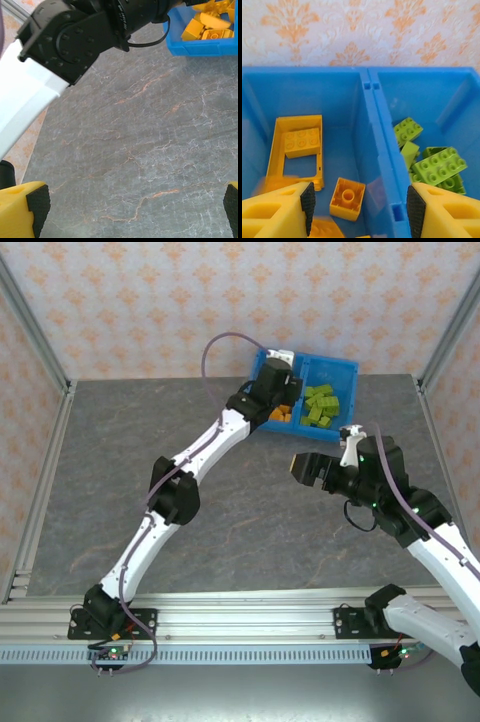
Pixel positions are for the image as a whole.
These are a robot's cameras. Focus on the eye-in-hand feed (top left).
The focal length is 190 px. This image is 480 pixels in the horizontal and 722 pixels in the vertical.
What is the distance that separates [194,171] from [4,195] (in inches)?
12.69

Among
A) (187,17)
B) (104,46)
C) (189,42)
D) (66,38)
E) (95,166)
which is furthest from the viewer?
(95,166)

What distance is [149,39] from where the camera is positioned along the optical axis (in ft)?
1.818

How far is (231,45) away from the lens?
0.323 metres

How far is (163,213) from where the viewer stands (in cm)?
34.7

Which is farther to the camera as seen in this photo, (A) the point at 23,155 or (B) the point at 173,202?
(A) the point at 23,155

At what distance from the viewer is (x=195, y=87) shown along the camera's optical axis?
39.8 centimetres

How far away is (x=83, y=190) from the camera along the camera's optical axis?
1.628ft

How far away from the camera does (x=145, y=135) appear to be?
1.433 feet

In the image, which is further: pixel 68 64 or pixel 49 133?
pixel 49 133

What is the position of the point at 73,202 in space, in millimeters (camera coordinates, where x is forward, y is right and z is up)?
(503, -114, -213)

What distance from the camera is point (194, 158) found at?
1.136 ft

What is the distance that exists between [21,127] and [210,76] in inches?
13.89

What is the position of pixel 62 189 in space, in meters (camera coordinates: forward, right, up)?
(0.550, -0.156, -0.195)

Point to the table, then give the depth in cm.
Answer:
(173, 139), 38.8 cm

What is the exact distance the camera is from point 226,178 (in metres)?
0.301

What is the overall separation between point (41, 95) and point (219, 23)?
14.45 inches

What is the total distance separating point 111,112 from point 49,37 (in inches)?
14.64
